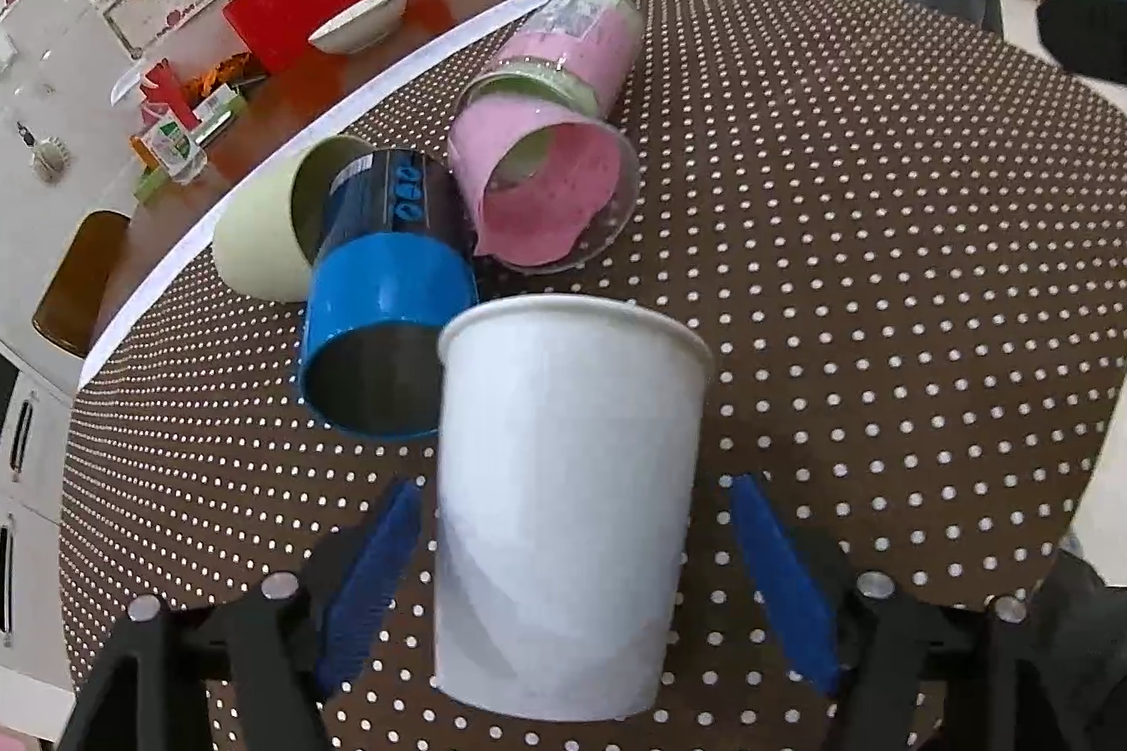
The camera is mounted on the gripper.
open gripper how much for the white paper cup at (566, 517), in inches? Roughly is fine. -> around 2 inches
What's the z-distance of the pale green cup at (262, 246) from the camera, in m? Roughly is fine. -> around 0.21 metres
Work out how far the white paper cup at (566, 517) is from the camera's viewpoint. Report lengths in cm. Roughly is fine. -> around 9 centimetres
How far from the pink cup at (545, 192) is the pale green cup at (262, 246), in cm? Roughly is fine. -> around 14 centimetres
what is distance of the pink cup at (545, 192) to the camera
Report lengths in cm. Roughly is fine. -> around 19 centimetres
